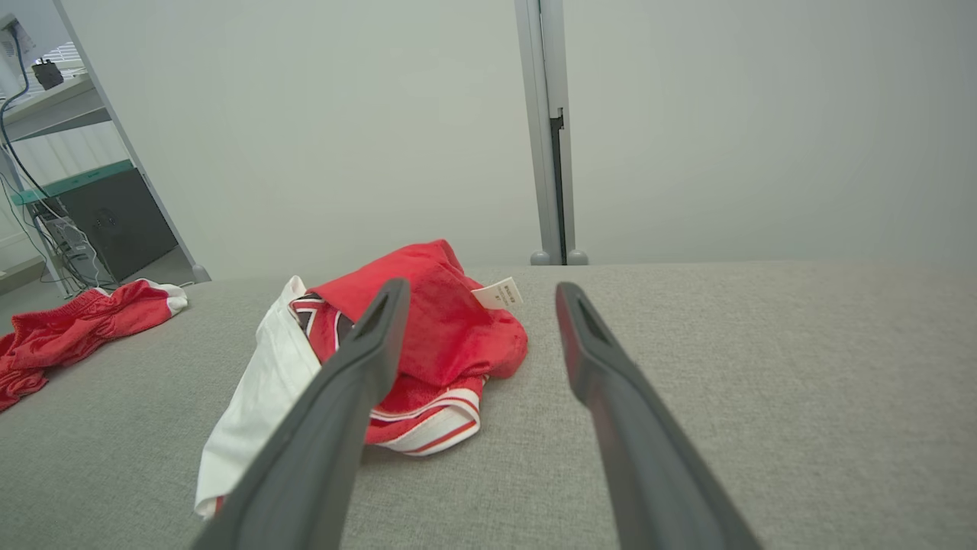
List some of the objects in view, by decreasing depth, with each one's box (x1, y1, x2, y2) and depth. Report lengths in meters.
black computer case: [32, 168, 177, 282]; 1.734 m
red cloth garment: [292, 240, 527, 455]; 0.257 m
red and white shirt: [195, 241, 527, 516]; 0.257 m

